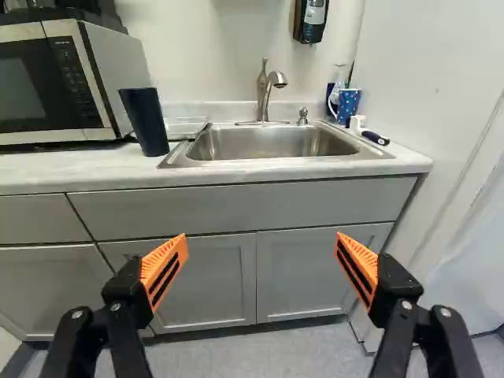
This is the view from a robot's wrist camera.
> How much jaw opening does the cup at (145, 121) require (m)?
0.081 m
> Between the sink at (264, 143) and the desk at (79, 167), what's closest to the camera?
the desk
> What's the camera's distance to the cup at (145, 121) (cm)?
49.2 cm
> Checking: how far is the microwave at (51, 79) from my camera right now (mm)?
480 mm
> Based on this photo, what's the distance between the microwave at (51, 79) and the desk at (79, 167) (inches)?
9.9 in
